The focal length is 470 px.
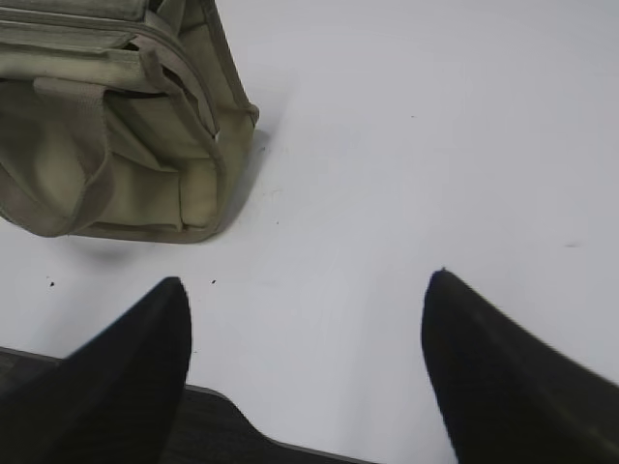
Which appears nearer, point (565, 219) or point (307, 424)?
point (307, 424)

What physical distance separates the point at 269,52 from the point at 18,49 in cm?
33.1

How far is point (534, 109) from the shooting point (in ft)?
1.586

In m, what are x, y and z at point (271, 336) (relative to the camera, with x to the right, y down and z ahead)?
(-0.031, 0.095, 0.369)

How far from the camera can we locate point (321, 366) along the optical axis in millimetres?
350

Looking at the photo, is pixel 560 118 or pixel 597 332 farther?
pixel 560 118

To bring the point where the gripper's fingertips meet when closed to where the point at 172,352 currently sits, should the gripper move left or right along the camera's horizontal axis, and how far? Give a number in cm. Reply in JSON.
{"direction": "left", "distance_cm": 3.0}

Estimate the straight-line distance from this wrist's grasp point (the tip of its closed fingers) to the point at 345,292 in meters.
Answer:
0.268

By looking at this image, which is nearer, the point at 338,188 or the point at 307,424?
the point at 307,424

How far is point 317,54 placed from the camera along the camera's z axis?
58.4 cm

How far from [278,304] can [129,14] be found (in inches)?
9.28

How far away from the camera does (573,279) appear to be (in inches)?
14.52

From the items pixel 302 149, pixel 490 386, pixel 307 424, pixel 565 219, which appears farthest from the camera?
pixel 302 149

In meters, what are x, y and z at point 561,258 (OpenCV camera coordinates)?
(0.199, 0.035, 0.381)

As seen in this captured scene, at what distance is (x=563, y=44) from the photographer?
0.538 m

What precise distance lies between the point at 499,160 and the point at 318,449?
29.9 centimetres

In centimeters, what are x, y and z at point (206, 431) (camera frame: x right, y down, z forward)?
(-7.3, 15.1, 33.3)

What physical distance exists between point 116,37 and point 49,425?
0.297 metres

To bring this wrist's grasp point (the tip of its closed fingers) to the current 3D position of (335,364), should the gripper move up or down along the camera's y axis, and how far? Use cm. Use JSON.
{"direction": "down", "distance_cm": 8.6}

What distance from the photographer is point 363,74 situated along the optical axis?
0.551 meters

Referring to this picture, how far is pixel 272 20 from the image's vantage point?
639 mm

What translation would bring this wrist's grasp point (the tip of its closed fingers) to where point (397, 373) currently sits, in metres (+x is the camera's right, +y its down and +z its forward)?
(0.063, 0.089, 0.220)

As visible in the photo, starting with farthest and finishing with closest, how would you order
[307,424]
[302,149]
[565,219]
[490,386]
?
[302,149] > [565,219] > [307,424] > [490,386]

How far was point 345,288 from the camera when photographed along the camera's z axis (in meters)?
0.387

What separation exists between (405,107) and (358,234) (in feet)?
0.560

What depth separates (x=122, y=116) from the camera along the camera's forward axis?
1.091 ft

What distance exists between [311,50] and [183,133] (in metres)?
0.288
